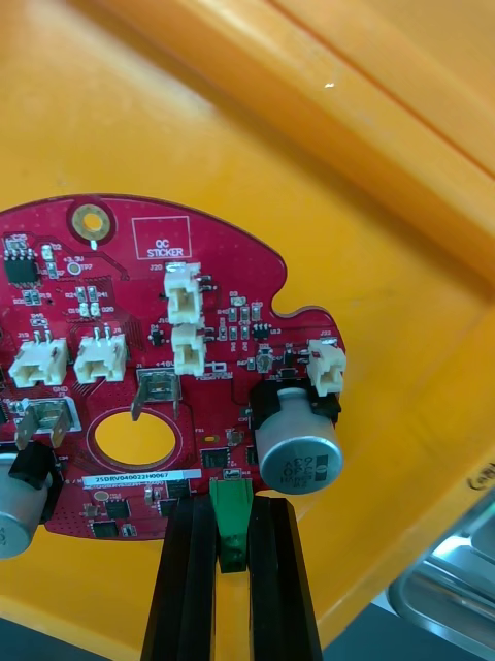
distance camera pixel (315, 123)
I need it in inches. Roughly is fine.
Approximately 6 inches
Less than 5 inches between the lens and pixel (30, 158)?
No
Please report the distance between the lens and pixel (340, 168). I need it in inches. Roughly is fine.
Approximately 8 inches
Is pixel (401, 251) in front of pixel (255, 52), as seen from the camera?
No
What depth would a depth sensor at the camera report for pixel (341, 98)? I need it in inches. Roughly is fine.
Approximately 5 inches
